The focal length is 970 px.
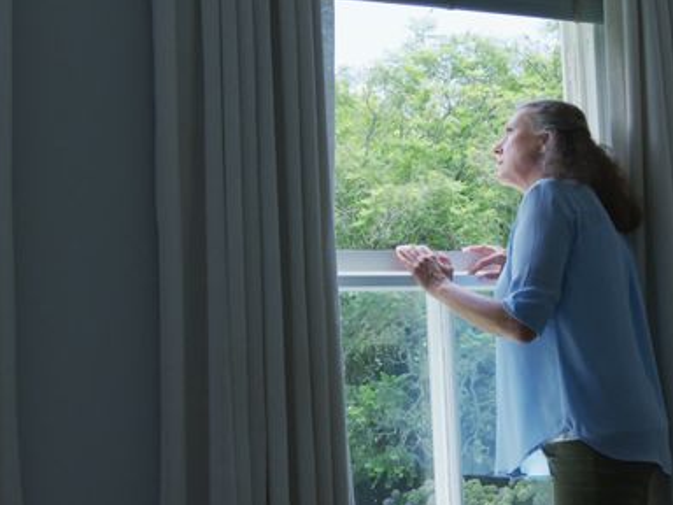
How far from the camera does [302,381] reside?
6.30ft

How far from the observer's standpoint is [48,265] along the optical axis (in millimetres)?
1878

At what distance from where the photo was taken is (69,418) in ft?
6.14

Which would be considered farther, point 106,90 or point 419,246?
point 419,246

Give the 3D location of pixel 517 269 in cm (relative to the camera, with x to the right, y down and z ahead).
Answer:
(40, 4, 211)

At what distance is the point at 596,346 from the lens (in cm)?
207

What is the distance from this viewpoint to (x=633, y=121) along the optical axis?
7.81ft

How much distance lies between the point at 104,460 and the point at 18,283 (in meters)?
0.38

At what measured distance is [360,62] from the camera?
2362mm

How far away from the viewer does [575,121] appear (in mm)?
2241

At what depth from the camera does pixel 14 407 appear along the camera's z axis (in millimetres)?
1756

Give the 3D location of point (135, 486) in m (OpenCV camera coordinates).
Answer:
(-0.39, 0.45, 1.90)

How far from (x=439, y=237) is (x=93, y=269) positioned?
0.88 metres

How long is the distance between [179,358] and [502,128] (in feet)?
3.57

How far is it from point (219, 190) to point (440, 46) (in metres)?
0.84

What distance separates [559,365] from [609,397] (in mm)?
128

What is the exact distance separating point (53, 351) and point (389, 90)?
40.5 inches

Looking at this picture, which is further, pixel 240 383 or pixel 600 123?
pixel 600 123

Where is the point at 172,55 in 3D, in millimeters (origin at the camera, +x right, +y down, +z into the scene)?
(-320, -385, 1921)

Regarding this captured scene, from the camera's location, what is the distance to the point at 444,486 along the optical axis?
234 cm
